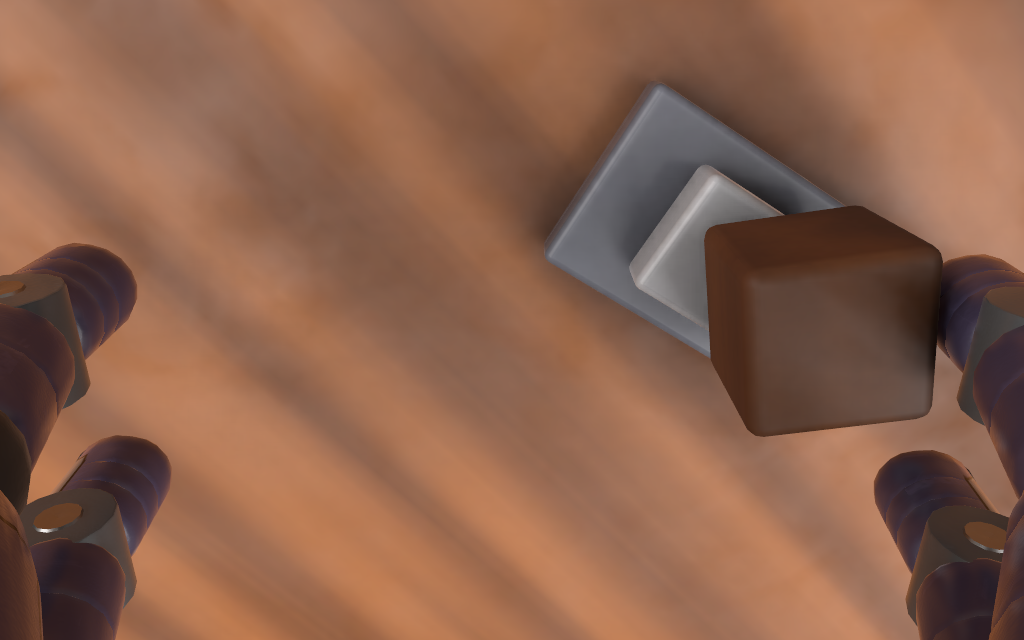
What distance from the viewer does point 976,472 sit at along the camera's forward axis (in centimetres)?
20.6

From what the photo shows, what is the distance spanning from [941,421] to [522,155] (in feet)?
0.451

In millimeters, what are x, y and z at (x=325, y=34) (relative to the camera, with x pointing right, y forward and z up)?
(-43, 165, 66)

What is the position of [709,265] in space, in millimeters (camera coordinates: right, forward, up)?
(41, 150, 11)

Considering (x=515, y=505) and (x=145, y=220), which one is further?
(x=515, y=505)

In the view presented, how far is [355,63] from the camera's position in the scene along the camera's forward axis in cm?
16.8

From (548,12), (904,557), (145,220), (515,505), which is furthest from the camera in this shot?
(515,505)

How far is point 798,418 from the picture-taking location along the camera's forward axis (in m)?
0.133

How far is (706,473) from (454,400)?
0.249ft

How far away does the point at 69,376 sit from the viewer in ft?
0.369

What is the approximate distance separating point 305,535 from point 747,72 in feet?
0.586

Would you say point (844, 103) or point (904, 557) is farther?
point (844, 103)

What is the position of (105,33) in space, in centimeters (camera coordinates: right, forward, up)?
(-9.4, 16.6, 6.6)

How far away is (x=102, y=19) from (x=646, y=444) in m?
0.173

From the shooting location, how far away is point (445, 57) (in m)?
0.167

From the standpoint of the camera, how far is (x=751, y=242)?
5.39 inches

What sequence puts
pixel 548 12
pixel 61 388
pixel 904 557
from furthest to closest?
pixel 548 12 → pixel 904 557 → pixel 61 388

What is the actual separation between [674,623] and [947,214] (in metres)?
0.145

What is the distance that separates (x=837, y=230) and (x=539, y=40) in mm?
78

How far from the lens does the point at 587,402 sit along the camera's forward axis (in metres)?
0.200

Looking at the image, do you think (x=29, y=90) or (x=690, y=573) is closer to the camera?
(x=29, y=90)

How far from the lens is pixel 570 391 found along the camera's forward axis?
0.653 feet

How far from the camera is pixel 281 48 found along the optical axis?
0.167 meters
